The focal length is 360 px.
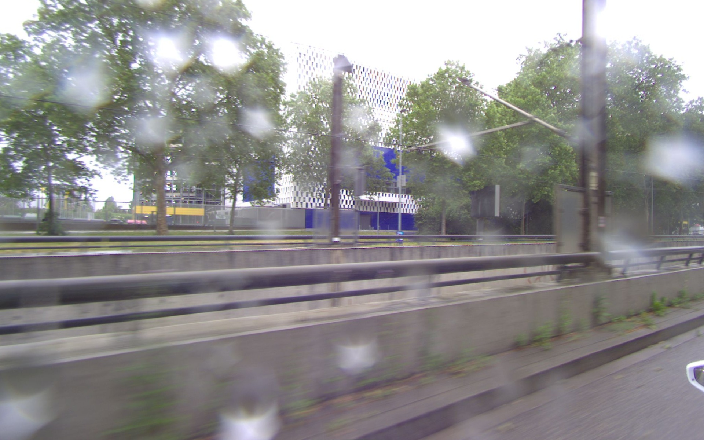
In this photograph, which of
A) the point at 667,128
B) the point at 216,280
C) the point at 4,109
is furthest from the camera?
the point at 667,128

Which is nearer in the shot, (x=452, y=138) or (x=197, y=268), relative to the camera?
(x=452, y=138)

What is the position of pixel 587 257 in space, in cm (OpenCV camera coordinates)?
(321, 46, 498)

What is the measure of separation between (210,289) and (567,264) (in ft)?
27.2

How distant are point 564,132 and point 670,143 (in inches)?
2306

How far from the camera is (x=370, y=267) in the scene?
12.5 meters

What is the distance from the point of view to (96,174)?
112 feet

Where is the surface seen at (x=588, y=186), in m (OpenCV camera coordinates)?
(3.44, -0.51, 5.32)

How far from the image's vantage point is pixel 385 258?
12837 millimetres

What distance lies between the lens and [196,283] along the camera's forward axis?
946 cm

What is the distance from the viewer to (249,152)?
1404 inches

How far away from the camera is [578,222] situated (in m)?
5.32

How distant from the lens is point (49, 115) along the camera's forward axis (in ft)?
84.1

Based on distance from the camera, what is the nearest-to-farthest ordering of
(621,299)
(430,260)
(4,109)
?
(621,299), (430,260), (4,109)

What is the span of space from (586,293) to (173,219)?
47.4 m

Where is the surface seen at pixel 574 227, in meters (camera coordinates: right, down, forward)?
(3.21, 0.07, 5.27)

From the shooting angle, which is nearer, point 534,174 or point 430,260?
point 430,260

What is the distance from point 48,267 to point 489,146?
1212 inches

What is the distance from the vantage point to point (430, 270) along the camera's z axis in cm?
1399

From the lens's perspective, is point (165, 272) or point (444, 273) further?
point (444, 273)

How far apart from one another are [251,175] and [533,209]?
46.6 meters

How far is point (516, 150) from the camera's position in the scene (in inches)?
1544

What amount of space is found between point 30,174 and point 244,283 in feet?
106
